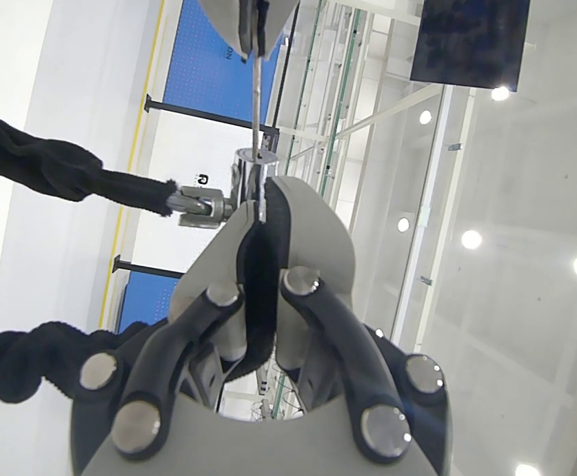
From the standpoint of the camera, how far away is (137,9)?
1.95 m

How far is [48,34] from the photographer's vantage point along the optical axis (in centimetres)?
123.1

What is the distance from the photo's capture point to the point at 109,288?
9.100 ft

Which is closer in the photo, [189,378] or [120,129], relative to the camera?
[189,378]

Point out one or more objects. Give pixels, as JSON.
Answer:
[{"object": "key", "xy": [257, 107]}, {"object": "lock", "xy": [254, 162]}]

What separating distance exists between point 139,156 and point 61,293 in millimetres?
1244

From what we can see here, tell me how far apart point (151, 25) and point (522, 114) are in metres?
3.90

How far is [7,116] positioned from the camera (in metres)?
0.35

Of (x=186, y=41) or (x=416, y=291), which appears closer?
(x=186, y=41)

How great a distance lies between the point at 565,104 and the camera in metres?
3.37

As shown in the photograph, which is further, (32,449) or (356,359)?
(32,449)

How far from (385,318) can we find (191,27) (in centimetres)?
407.2

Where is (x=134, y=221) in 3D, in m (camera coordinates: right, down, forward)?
(-1.282, -0.129, 2.752)

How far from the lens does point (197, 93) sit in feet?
8.49

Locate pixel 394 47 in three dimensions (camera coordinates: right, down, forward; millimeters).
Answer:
(1464, -2575, 4291)

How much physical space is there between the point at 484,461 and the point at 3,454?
466.2cm

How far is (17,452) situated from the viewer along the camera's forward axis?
1.79 m

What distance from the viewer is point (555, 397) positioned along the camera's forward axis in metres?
3.73
